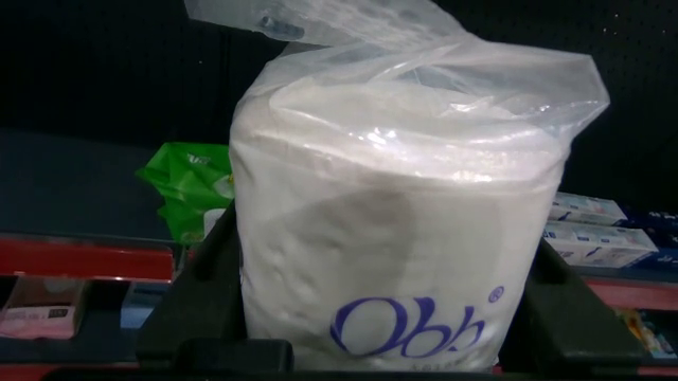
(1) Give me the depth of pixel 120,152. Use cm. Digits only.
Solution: 40.8
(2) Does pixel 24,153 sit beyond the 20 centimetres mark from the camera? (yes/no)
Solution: yes
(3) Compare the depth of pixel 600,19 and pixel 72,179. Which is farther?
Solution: pixel 600,19
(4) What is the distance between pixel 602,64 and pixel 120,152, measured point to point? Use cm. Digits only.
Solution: 71.3
